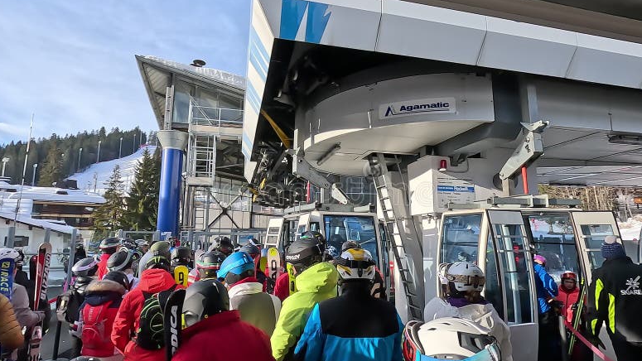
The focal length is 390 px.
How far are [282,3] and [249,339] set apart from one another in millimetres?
3230

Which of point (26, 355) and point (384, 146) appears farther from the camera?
point (384, 146)

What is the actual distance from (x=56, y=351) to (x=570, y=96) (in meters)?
8.70

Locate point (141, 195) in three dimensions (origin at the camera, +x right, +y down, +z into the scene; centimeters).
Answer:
(-1640, 140, 3526)

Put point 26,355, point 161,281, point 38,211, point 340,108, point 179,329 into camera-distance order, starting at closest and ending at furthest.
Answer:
point 179,329
point 161,281
point 26,355
point 340,108
point 38,211

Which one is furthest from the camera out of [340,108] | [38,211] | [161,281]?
[38,211]

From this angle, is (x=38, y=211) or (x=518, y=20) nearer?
(x=518, y=20)

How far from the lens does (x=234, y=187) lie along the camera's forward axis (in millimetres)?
29114

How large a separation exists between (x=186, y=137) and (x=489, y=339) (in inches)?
804

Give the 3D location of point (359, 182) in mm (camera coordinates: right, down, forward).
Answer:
(1178, 63, 11952)

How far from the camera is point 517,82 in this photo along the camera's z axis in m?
5.79

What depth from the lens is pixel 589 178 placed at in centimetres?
1110

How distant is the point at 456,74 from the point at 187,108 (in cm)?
1766

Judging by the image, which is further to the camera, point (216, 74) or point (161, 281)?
point (216, 74)

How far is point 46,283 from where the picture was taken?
190 inches

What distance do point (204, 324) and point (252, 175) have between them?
12849 mm

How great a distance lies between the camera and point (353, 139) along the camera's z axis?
6.46 meters

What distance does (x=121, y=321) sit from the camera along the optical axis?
2.96 meters

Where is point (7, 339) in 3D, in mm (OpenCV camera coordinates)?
(-2304, 1164, 2833)

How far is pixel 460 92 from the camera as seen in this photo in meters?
5.61

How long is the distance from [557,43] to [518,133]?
1469mm

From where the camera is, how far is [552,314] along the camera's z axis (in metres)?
4.78

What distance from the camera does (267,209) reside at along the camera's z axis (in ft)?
102
